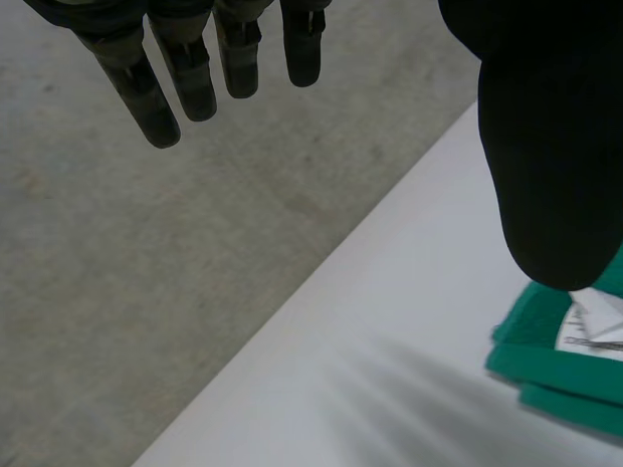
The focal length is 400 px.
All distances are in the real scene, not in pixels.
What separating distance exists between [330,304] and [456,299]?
0.22 meters

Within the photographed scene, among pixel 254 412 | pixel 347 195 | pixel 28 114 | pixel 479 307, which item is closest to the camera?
pixel 479 307

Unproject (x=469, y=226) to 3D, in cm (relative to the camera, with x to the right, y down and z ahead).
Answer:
(17.4, -0.8, 43.2)

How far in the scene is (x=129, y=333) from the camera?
2.012ft

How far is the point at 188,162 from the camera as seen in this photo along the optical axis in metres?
0.64

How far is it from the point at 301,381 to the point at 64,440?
413 mm

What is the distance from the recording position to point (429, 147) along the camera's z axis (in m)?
0.79

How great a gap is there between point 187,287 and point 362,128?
426 mm

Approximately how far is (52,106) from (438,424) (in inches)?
25.45

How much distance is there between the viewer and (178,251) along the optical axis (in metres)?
0.64

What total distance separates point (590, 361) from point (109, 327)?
2.005 ft

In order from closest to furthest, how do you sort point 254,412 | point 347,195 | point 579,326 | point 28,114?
point 579,326
point 254,412
point 28,114
point 347,195

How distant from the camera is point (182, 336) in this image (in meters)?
0.64

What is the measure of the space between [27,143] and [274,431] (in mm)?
528

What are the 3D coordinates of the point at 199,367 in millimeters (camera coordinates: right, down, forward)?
(-184, 220, 647)

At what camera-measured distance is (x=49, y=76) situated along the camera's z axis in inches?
22.78

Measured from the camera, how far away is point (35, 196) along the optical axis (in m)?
0.57

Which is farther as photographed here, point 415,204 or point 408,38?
point 408,38

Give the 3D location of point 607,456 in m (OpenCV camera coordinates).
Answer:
(0.138, 0.104, 0.181)

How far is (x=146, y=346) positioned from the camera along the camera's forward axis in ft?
2.04

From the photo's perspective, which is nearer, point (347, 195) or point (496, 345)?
point (496, 345)

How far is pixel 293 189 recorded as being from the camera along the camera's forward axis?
2.298ft

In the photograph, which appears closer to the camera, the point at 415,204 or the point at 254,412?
the point at 254,412
